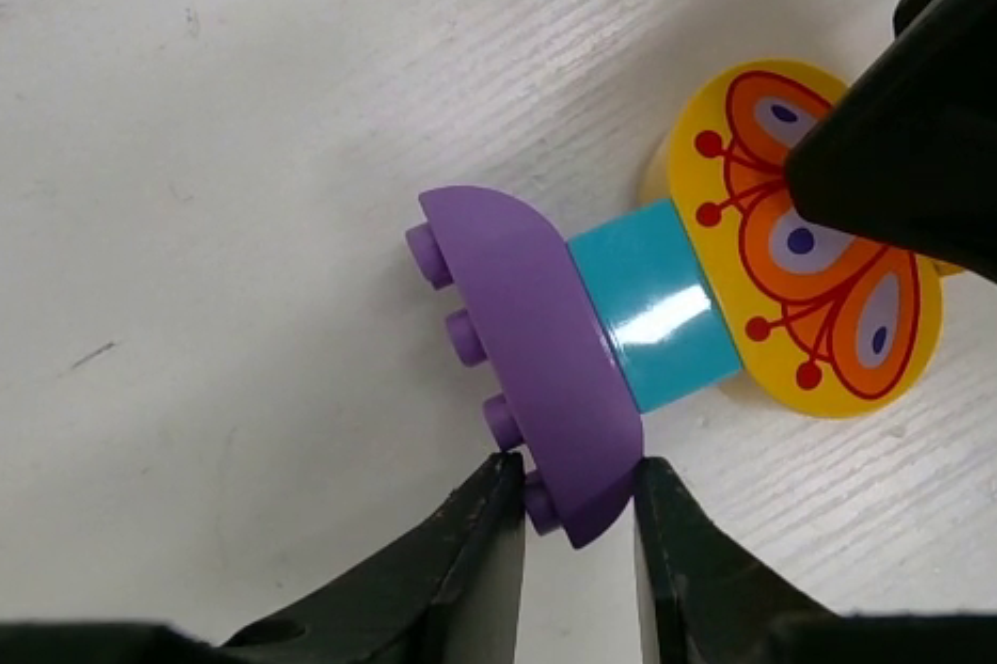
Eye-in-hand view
Given the location of the purple curved brick at (539, 359), what camera-frame translation (left/right, up/down, forward/back) would bring the cyan brick at (656, 302) to it?
Left by 19mm, then down by 9mm, then back by 3mm
Would the cyan brick at (656, 302) be narrow enough for fingers opened to 30mm?
(A) Yes (B) No
(A) Yes
